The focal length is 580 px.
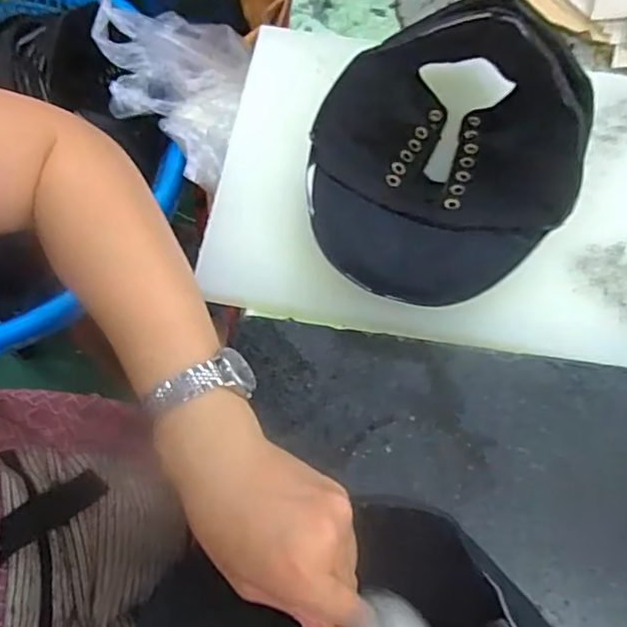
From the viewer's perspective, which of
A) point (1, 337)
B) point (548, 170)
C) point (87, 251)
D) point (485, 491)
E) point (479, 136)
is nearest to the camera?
point (87, 251)

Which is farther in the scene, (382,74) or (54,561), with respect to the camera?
(382,74)

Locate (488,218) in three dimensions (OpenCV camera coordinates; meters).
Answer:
(0.115, -0.063, 0.401)

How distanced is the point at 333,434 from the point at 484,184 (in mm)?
204

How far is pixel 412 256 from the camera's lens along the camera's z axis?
39.2 cm

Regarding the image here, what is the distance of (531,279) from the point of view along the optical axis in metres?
0.423

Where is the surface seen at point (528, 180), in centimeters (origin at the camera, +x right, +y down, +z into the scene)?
(14.3, -8.9, 40.6)

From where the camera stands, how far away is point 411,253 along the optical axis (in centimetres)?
39.3

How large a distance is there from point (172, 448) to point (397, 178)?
25.4 centimetres

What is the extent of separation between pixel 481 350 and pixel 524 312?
0.045 meters

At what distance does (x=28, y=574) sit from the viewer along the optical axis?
0.343 m

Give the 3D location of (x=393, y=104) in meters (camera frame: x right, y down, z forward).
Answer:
(0.058, -0.156, 0.443)

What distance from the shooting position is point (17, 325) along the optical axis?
0.573m

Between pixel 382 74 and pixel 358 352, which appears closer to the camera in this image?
pixel 358 352

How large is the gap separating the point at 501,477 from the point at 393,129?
253 millimetres

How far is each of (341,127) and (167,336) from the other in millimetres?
213

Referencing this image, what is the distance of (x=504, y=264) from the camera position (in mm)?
382

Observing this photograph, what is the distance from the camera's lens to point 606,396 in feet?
1.250

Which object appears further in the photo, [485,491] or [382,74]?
[382,74]

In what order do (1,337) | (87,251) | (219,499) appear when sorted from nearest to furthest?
(219,499), (87,251), (1,337)

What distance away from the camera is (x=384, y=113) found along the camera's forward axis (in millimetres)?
439

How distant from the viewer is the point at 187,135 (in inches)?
19.94

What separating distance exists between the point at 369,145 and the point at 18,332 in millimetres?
399
